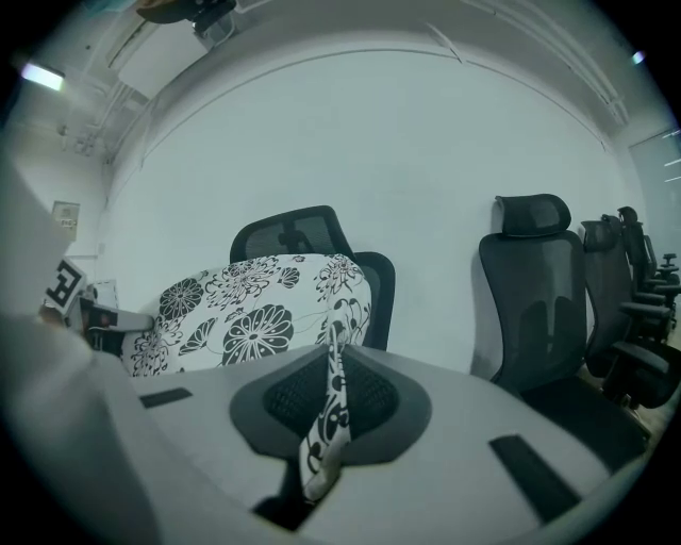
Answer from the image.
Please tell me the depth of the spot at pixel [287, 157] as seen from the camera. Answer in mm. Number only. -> 367
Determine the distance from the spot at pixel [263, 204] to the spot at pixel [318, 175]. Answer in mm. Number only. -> 151
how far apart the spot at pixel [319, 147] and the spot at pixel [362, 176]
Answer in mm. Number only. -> 156
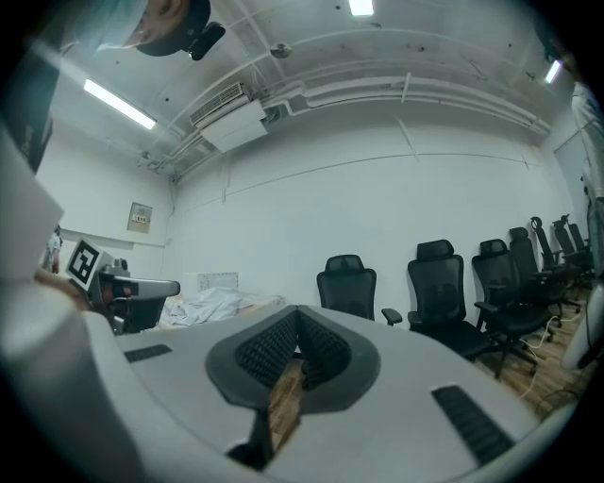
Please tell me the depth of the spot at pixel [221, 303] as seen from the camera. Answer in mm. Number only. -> 747
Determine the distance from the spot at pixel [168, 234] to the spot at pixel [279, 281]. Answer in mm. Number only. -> 3030
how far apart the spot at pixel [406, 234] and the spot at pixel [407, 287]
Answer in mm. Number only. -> 487
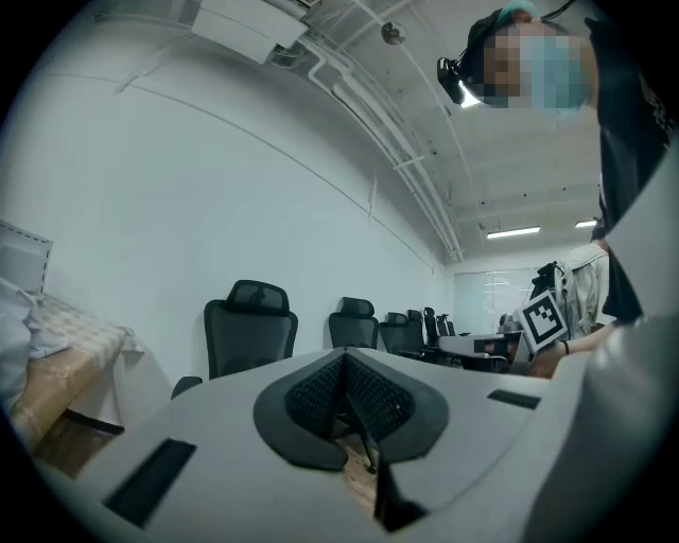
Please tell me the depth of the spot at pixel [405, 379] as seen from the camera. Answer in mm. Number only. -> 66
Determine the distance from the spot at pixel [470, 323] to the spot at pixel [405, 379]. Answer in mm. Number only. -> 4832
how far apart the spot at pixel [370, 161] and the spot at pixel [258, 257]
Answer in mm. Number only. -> 1971
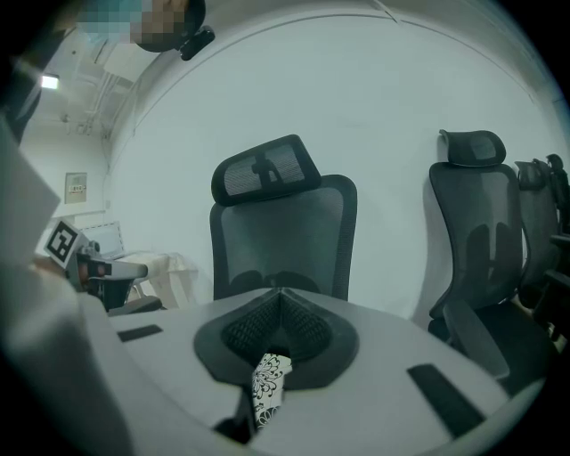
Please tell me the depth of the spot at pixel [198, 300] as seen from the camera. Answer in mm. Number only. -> 742
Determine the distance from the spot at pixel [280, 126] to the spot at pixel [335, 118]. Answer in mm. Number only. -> 216
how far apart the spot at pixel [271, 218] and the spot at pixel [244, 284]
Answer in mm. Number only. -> 228
